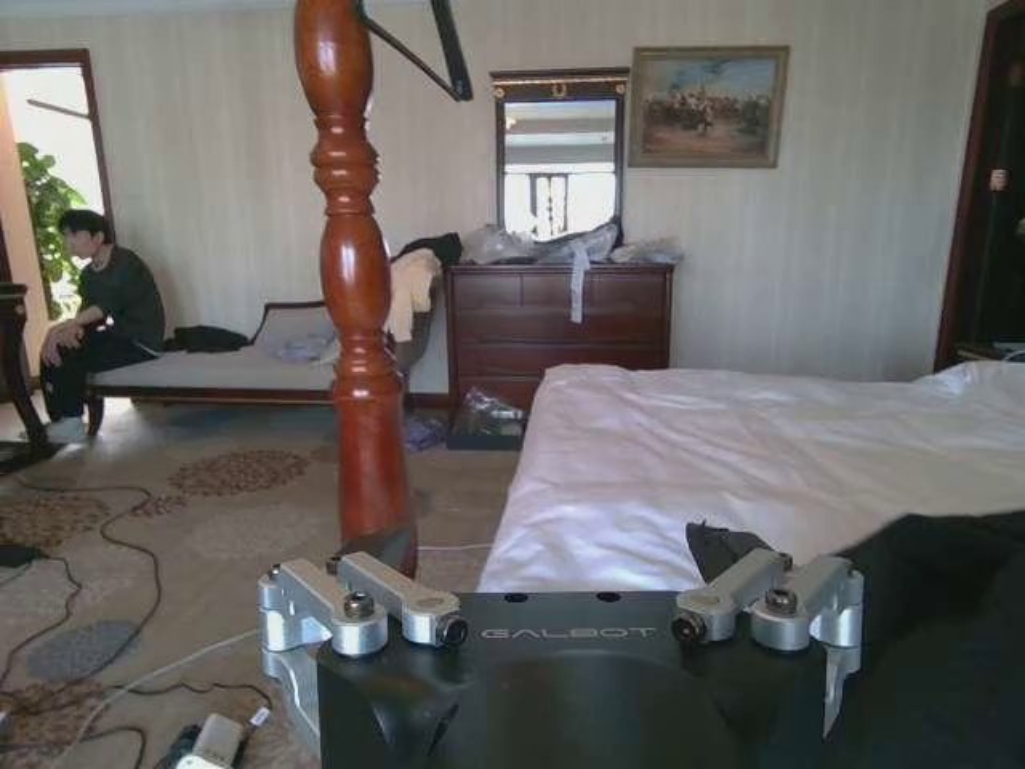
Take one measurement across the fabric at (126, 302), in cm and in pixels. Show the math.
Actual size: about 31.9 cm
Edges: (112, 321), (151, 273)
Size in the image = sqrt((151 - 112)^2 + (321 - 273)^2) = 62 px
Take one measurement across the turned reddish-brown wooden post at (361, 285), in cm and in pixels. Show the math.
Actual size: about 7.1 cm
Edges: (324, 289), (388, 283)
Size in the image = sqrt((388 - 324)^2 + (289 - 283)^2) = 64 px
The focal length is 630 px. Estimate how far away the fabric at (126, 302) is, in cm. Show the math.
Depth = focal length * actual size / size in the image = 630 * 31.9 / 62 = 324.1 cm
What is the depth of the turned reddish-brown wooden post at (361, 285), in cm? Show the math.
Depth = focal length * actual size / size in the image = 630 * 7.1 / 64 = 69.9 cm
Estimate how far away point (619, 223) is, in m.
3.559
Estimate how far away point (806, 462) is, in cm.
106.3
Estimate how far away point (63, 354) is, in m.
3.032
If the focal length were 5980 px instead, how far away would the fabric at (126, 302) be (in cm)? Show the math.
Depth = focal length * actual size / size in the image = 5980 * 31.9 / 62 = 3076.8 cm
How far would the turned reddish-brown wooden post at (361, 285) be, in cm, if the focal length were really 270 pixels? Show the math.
Depth = focal length * actual size / size in the image = 270 * 7.1 / 64 = 30.0 cm
